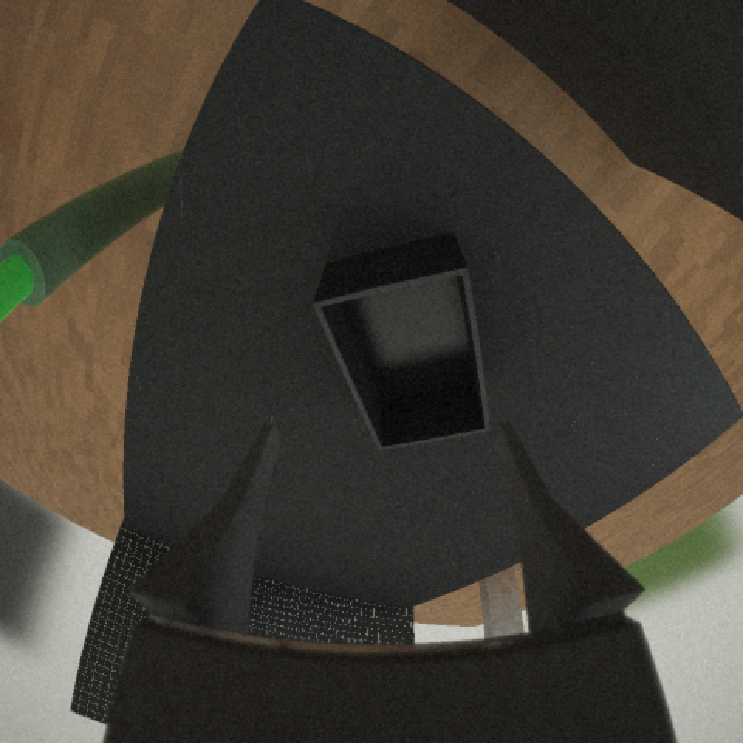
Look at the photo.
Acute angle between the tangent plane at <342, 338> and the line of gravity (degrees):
1 deg
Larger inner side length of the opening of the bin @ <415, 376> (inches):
6 in
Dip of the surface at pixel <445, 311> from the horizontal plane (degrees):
0 deg
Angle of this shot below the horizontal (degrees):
49 deg
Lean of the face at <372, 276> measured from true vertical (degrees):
0 deg
